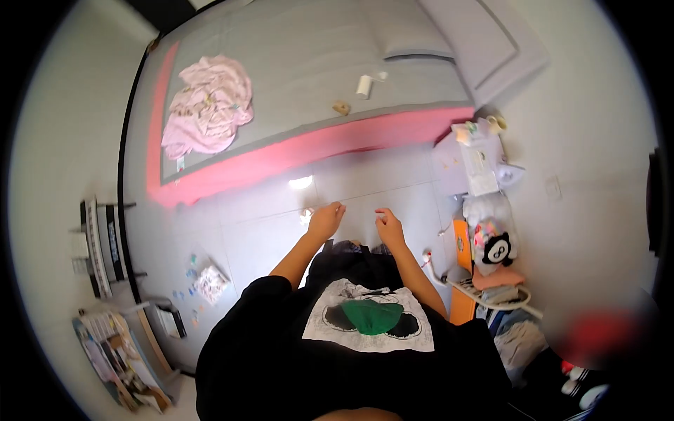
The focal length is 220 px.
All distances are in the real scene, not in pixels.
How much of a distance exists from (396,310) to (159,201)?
211.9 centimetres

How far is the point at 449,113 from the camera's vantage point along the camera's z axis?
3.390 feet

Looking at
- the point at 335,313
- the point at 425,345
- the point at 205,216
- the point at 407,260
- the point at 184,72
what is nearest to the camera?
the point at 425,345

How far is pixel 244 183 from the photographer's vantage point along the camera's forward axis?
1.441 meters

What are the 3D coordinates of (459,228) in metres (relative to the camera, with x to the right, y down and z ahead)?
(0.836, 0.173, 1.284)

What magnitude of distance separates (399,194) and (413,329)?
127.6cm

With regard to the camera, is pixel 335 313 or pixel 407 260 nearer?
pixel 335 313

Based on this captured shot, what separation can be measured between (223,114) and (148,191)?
141.3cm

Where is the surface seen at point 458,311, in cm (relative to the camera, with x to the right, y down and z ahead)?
(75.6, 66.8, 104.7)

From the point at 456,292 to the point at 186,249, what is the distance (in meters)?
2.057

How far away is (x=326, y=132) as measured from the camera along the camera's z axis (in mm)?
1114

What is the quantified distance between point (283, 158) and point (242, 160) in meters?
0.253

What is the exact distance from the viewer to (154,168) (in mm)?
1390

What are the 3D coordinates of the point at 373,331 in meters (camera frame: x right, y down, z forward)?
(0.047, 0.164, 0.237)

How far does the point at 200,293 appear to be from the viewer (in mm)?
1381

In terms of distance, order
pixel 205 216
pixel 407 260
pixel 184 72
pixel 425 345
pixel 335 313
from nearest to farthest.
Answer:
1. pixel 425 345
2. pixel 335 313
3. pixel 407 260
4. pixel 184 72
5. pixel 205 216

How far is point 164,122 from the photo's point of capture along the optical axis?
106.5 cm

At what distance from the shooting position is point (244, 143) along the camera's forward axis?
1018mm

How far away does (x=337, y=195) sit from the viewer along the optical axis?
1.448 m

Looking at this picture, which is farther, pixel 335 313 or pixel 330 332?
pixel 335 313

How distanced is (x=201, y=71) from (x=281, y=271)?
1372 millimetres

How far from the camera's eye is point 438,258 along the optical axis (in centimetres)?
135.5

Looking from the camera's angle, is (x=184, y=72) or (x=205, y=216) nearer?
(x=184, y=72)
